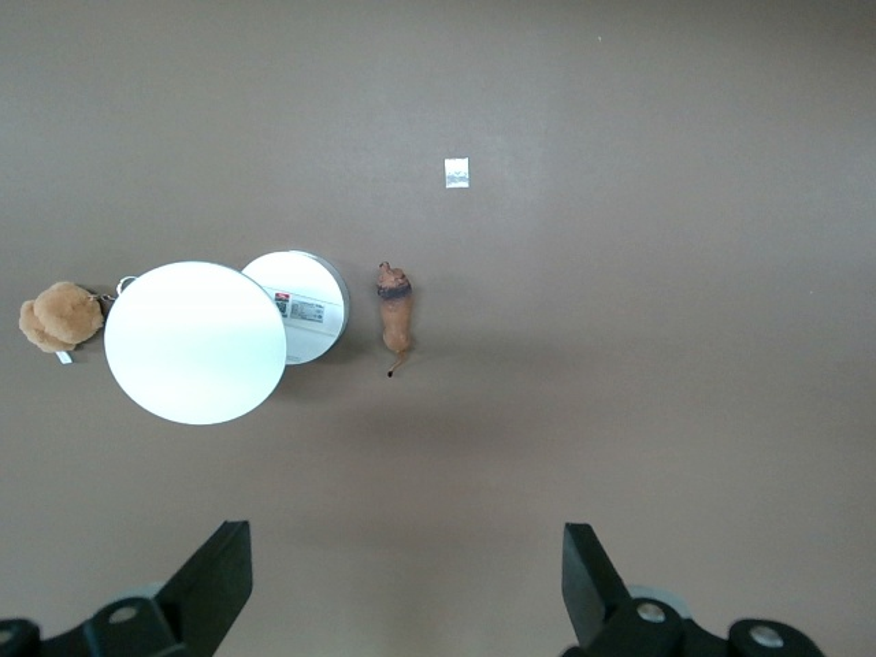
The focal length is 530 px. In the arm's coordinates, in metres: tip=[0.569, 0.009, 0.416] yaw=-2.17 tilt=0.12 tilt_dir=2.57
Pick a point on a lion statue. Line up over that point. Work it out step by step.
Lion statue: at (397, 315)
Where the gripper would land: (431, 311)
Gap right in the picture ≈ -0.032 m
Gap up in the picture ≈ 0.005 m
Picture right, in the arm's axes = (cos(yaw), sin(yaw)) = (cos(-2.17), sin(-2.17)) = (-0.564, -0.826)
Picture up, in the arm's axes = (-sin(yaw), cos(yaw)) = (0.826, -0.564)
Move = gap right × picture right + gap up × picture up = -0.032 × (-0.564, -0.826) + 0.005 × (0.826, -0.564) = (0.022, 0.024) m
New position = tip + move = (0.569, 0.009) + (0.022, 0.024) = (0.591, 0.033) m
Distance to move = √(0.022² + 0.024²) = 0.033 m
Lined up already (within 0.02 m)? 0.033 ≥ 0.02, so no
